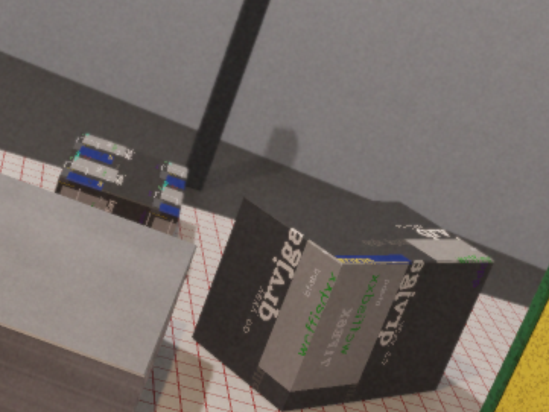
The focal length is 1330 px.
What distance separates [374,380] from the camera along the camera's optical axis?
2.081 ft

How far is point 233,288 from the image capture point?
0.615 m

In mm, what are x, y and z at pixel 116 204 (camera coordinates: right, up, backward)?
(-83, 1, -692)

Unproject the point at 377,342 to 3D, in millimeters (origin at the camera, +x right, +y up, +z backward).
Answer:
(48, -64, -620)

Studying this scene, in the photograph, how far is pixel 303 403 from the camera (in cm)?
60.1

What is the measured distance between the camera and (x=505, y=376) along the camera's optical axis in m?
0.516

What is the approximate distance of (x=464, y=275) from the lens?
0.645 m

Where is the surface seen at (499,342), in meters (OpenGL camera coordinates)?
(0.133, -0.081, -0.784)

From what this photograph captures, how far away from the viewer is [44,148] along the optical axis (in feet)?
9.544

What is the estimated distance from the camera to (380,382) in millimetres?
639

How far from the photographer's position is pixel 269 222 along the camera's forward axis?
60.0 centimetres

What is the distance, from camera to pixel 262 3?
2884 millimetres
